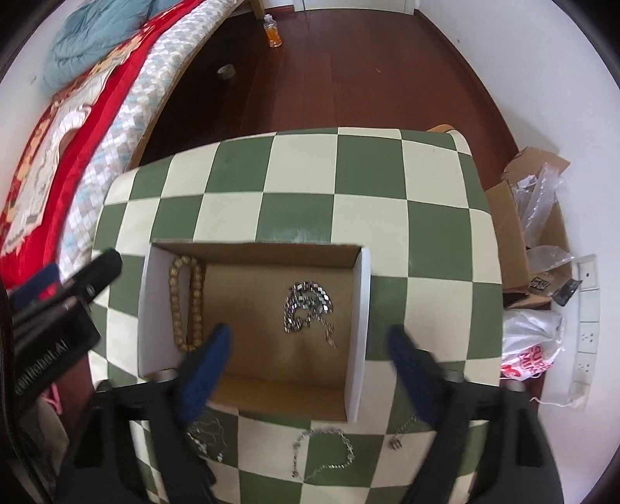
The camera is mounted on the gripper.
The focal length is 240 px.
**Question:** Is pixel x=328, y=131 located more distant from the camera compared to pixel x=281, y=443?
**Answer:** Yes.

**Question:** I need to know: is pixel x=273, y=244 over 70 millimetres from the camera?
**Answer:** Yes.

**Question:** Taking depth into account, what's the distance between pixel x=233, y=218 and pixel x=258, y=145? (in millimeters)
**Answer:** From pixel x=233, y=218 to pixel x=258, y=145 it is 93 millimetres.

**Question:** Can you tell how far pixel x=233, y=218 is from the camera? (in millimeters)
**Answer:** The camera's distance to pixel x=233, y=218 comes out to 236 millimetres.

